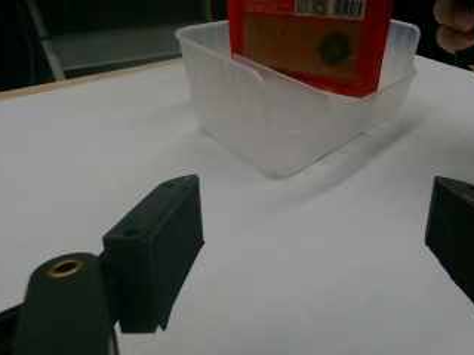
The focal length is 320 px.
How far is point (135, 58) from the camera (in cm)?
162.8
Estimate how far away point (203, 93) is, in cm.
28.1
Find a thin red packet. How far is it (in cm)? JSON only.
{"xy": [314, 39], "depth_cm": 29.0}
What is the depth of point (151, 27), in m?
1.60
